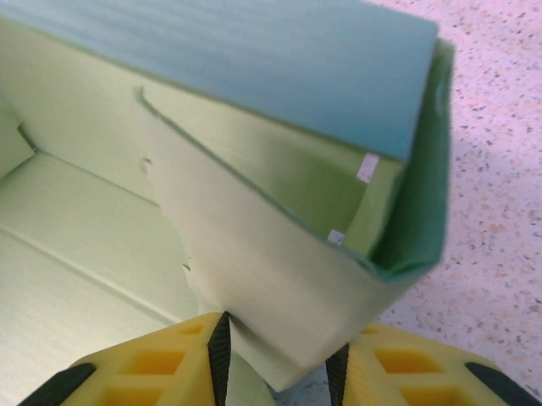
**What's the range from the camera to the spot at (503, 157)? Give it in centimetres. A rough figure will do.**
16 centimetres from the camera.

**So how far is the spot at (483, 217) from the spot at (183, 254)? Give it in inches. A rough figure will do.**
Close to 5 inches.

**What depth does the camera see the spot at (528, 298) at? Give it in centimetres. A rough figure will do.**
13 centimetres, roughly.

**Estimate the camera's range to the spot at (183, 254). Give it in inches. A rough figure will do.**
Somewhere near 6 inches.

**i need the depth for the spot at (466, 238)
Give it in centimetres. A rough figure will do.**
About 14 centimetres from the camera.

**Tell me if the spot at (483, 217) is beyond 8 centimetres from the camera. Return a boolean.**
True

